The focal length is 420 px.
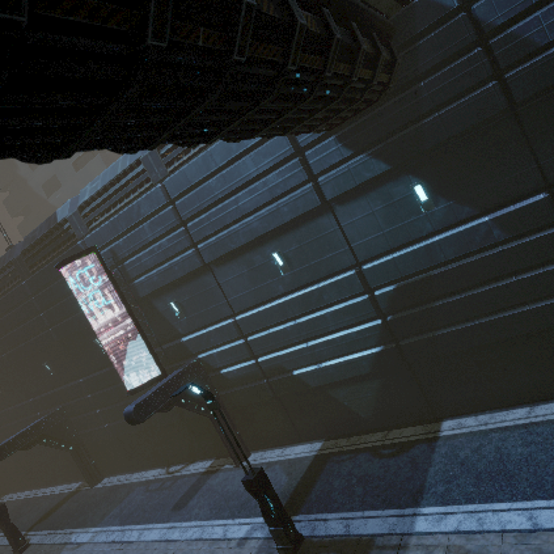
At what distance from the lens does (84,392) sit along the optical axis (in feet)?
81.2

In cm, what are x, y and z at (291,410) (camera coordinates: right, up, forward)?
(70, -537, 1759)

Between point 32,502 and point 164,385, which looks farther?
point 32,502

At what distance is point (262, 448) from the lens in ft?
63.7

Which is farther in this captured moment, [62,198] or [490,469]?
[62,198]

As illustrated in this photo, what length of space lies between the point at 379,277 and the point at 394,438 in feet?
19.0

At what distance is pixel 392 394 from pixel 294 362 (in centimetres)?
385

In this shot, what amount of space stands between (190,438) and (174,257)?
934 cm

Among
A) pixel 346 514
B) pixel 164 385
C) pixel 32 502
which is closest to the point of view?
pixel 346 514

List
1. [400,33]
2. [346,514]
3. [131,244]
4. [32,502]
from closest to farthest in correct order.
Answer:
[400,33] → [346,514] → [131,244] → [32,502]

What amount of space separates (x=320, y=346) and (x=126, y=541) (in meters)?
11.3

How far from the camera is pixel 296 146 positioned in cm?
1326

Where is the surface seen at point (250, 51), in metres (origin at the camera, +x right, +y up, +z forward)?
(-0.32, 2.94, 5.33)

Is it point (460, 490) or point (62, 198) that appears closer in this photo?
point (460, 490)

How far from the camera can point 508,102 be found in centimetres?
996

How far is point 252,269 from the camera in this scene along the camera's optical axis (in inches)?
634

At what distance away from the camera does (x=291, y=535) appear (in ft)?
40.3

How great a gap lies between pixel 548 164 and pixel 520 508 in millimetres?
8329

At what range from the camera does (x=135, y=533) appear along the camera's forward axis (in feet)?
60.9

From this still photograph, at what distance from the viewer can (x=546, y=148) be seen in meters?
9.70

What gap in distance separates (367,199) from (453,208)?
2.64 metres

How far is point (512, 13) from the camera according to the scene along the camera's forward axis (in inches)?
352

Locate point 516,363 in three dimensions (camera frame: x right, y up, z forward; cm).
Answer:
(727, -261, 1205)
